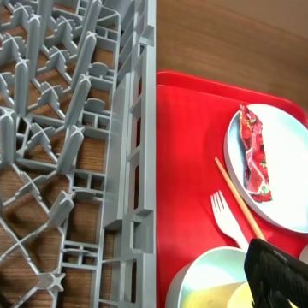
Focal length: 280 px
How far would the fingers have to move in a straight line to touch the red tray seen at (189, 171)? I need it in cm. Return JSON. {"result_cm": 26.4}
